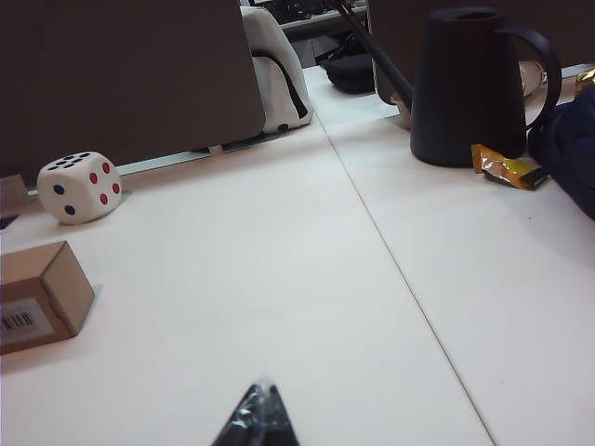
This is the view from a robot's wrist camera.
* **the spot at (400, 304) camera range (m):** 0.335
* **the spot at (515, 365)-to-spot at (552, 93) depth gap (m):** 0.177
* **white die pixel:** (80, 186)
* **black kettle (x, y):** (474, 84)
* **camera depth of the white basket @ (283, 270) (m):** Not in view.
